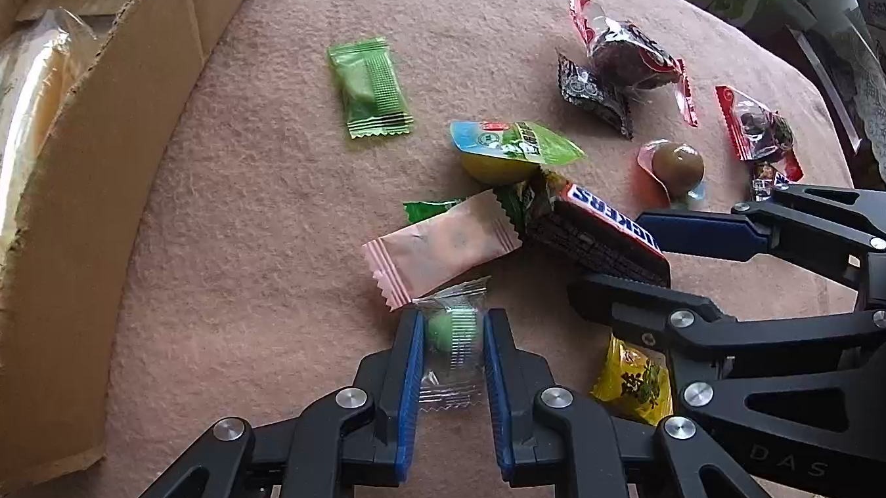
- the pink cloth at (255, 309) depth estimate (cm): 11.0
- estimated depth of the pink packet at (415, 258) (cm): 12.3
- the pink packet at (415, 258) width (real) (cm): 2.0
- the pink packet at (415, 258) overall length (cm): 4.7
